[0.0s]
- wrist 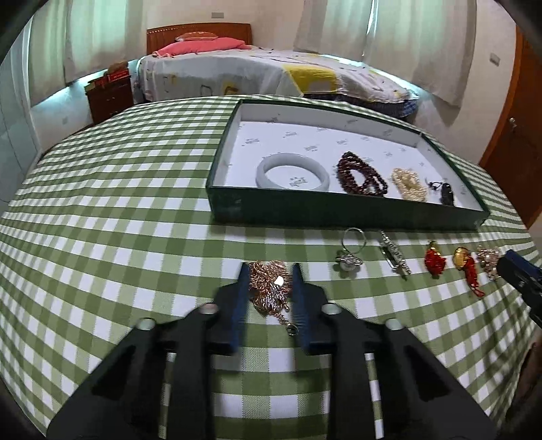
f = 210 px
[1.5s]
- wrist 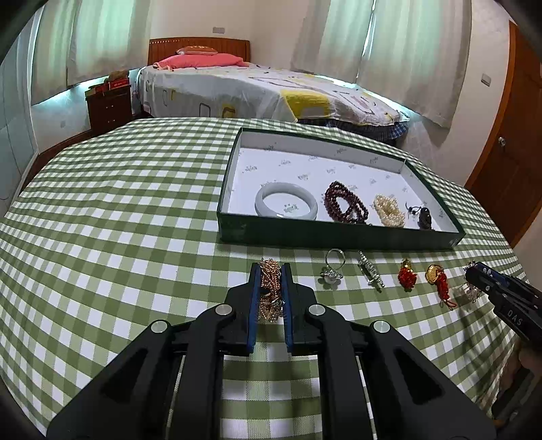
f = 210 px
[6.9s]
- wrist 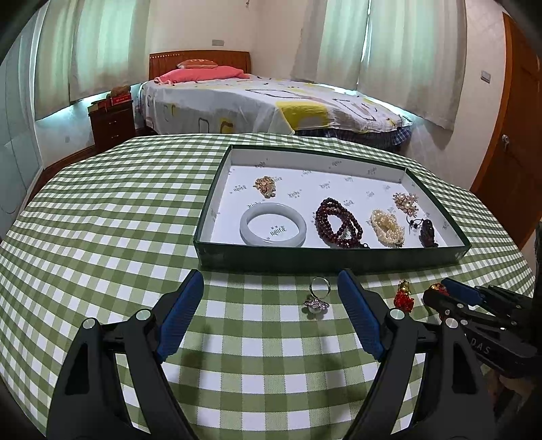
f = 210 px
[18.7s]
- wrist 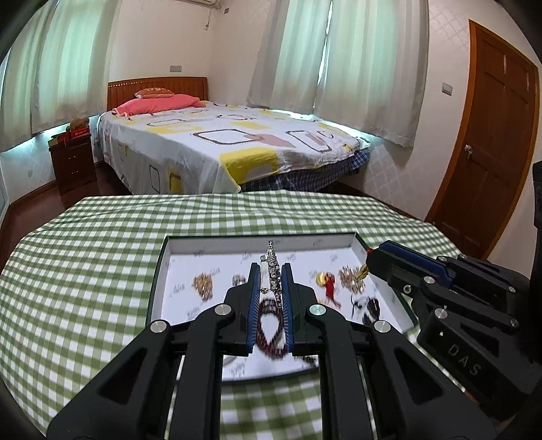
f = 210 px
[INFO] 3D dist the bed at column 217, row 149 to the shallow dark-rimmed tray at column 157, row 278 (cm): 43.1
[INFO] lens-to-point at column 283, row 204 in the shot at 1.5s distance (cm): 23.4
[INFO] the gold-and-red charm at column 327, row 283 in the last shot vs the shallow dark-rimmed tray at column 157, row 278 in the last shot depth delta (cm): 7.0
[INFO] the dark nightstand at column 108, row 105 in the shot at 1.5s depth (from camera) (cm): 122.9
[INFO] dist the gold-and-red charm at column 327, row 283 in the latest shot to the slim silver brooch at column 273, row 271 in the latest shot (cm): 20.0
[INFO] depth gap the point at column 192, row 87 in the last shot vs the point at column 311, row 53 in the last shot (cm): 78.7
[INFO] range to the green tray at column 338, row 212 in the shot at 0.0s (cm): 14.6
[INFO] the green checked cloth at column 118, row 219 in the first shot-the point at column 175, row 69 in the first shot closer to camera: green checked cloth at column 118, row 219 in the first shot
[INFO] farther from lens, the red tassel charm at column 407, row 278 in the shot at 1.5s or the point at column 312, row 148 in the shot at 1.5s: point at column 312, row 148 in the shot at 1.5s
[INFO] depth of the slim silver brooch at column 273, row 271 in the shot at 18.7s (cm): 12.7
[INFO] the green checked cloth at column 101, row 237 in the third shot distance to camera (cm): 18.1
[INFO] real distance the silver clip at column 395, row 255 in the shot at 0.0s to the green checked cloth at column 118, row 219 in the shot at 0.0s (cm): 22.9
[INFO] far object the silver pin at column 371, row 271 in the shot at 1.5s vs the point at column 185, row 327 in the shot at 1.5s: silver pin at column 371, row 271 in the shot at 1.5s
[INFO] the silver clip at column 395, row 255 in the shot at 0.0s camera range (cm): 13.8
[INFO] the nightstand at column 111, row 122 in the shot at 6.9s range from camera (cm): 133.4
